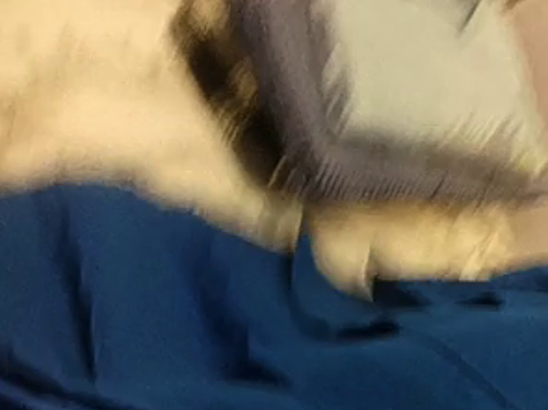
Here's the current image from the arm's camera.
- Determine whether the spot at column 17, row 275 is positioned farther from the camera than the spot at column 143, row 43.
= no
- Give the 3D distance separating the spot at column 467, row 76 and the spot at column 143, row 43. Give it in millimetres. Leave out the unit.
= 257
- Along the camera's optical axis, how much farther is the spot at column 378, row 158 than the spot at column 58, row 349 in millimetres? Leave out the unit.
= 162
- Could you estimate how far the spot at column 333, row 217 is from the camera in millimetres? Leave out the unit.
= 496
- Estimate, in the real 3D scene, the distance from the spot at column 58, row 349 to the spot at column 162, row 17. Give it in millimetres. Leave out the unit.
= 293
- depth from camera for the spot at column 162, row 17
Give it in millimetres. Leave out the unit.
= 488
